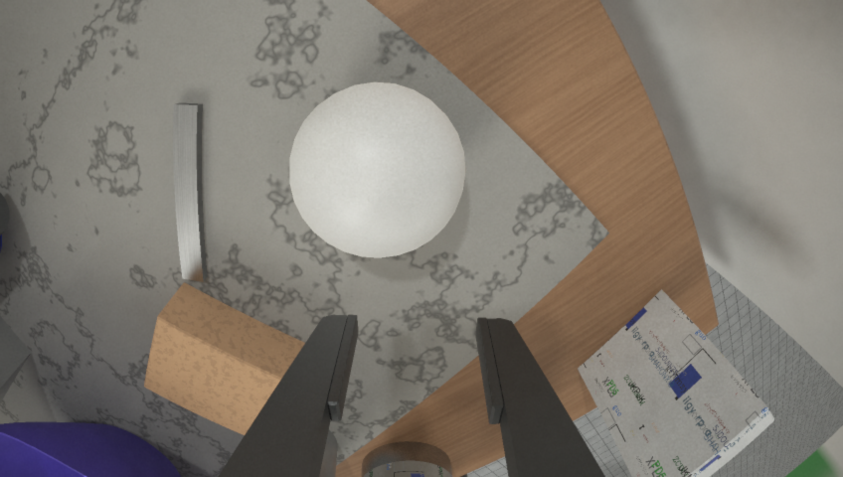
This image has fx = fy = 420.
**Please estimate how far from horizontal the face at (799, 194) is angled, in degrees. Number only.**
90

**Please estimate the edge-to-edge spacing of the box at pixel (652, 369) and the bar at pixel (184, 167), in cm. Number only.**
19.9

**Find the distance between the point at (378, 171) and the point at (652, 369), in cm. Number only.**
16.2

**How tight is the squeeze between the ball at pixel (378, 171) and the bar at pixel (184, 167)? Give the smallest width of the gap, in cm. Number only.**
4.9

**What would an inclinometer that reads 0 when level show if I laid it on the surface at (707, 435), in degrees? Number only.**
90

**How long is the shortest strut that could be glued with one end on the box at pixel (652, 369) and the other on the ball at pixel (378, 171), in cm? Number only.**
12.9

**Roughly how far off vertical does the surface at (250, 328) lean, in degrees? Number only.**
0

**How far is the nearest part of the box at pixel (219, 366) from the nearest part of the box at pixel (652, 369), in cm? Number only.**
14.5

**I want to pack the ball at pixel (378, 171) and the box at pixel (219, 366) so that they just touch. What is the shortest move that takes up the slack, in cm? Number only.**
7.1

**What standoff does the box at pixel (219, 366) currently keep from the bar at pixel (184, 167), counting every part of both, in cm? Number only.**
0.5

